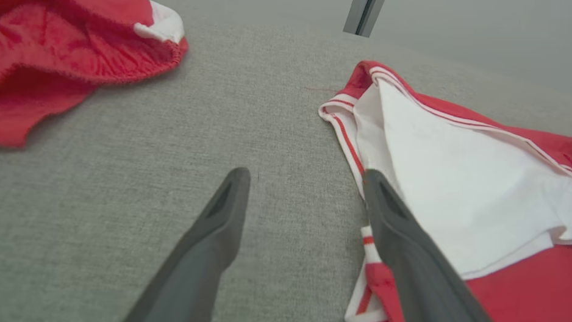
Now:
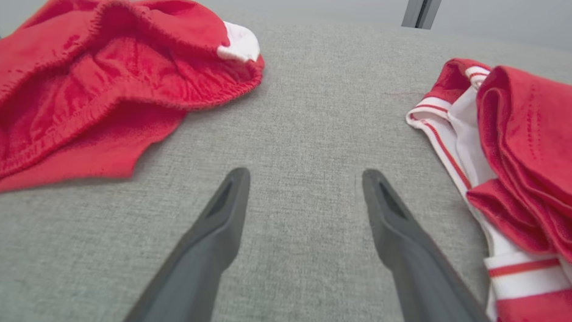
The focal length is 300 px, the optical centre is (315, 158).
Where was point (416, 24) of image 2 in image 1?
[357, 31]
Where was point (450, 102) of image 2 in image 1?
[357, 98]
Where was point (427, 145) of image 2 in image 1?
[333, 136]
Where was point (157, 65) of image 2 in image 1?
[67, 36]
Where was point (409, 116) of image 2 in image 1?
[321, 109]
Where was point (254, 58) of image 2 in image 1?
[176, 40]
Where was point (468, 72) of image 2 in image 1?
[371, 71]
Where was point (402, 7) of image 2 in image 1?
[344, 12]
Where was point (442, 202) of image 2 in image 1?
[338, 187]
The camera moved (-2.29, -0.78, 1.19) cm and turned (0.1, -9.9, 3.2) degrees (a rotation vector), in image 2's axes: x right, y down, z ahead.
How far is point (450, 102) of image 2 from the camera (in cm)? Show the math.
Match in image 1: (357, 98)
Lens distortion: small
Corrected for the turn = (357, 98) rotated by (-0.1, 9.9, -3.2) degrees = (408, 92)
Disparity in x = 408 - 450 = -42 px
Pixels from centre = 408 - 315 = 93 px
Depth = (focal length × move right - pixels from centre × move ahead) / disparity = (300 × (-2.29) - 93 × 1.19) / (-42) = (-687 - 110.67) / (-42) = -797.67 / (-42) = 19.0 cm
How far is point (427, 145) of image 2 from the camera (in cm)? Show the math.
Match in image 1: (333, 136)
Lens distortion: small
Corrected for the turn = (333, 136) rotated by (-0.1, 9.9, -3.2) degrees = (385, 134)
Disparity in x = 385 - 427 = -42 px
Pixels from centre = 385 - 315 = 70 px
Depth = (focal length × move right - pixels from centre × move ahead) / disparity = (300 × (-2.29) - 70 × 1.19) / (-42) = (-687 - 83.3) / (-42) = -770.3 / (-42) = 18.3 cm
